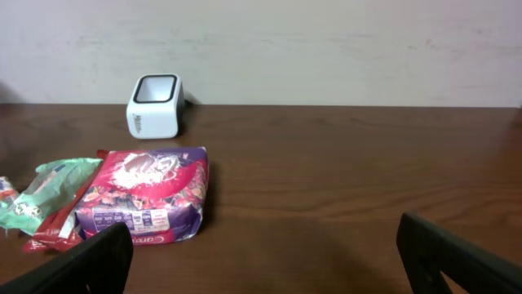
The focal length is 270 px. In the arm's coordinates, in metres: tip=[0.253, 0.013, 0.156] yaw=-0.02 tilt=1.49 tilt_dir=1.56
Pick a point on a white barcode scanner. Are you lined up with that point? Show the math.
White barcode scanner: pixel (157, 103)
Going straight down, the gripper lands: below the image
Gap right in the image ≈ -0.185 m
Gap up in the image ≈ 0.374 m
Image right, in the arm's axes = (cos(yaw), sin(yaw)) = (cos(-0.02), sin(-0.02)) = (1.000, -0.020)
Image up, in the arm's axes = (-sin(yaw), cos(yaw)) = (0.020, 1.000)
Move = gap right × image right + gap up × image up = -0.185 × (1.000, -0.020) + 0.374 × (0.020, 1.000) = (-0.178, 0.378) m
New position = tip + move = (0.253, 0.013) + (-0.178, 0.378) = (0.075, 0.391) m
Length of the move = √((-0.178)² + 0.378²) = 0.418 m
Lined up (within 0.02 m)? 0.418 ≥ 0.02, so no
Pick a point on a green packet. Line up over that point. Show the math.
Green packet: pixel (64, 174)
Going straight down, the gripper lands: below the image
Gap right in the image ≈ -0.250 m
Gap up in the image ≈ 0.203 m
Image right, in the arm's axes = (cos(yaw), sin(yaw)) = (cos(-0.02), sin(-0.02)) = (1.000, -0.020)
Image up, in the arm's axes = (-sin(yaw), cos(yaw)) = (0.020, 1.000)
Move = gap right × image right + gap up × image up = -0.250 × (1.000, -0.020) + 0.203 × (0.020, 1.000) = (-0.246, 0.208) m
New position = tip + move = (0.253, 0.013) + (-0.246, 0.208) = (0.007, 0.221) m
Length of the move = √((-0.246)² + 0.208²) = 0.322 m
Lined up to begin with (within 0.02 m)? 0.322 ≥ 0.02, so no
